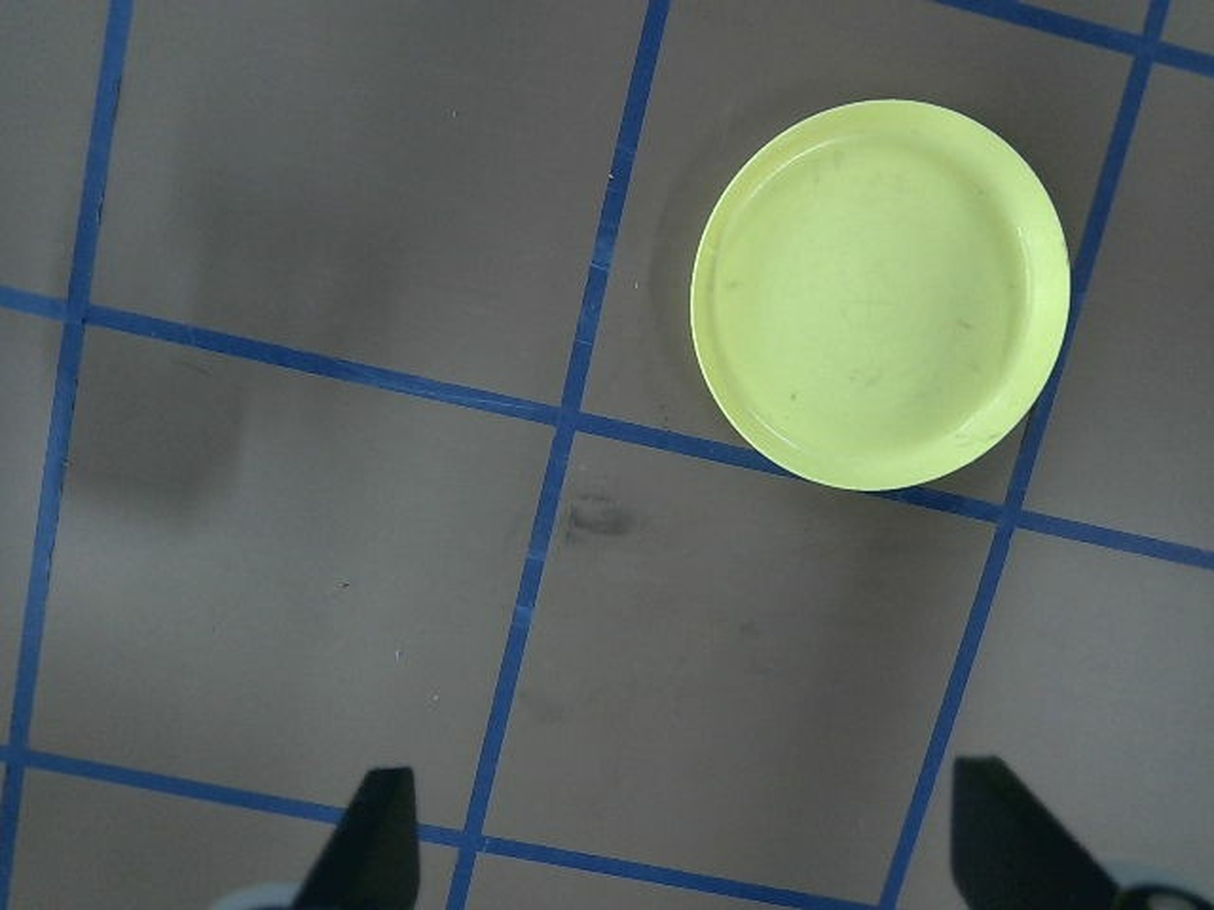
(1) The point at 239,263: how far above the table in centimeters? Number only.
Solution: 0.0
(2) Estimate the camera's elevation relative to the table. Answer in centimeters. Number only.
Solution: 44.4
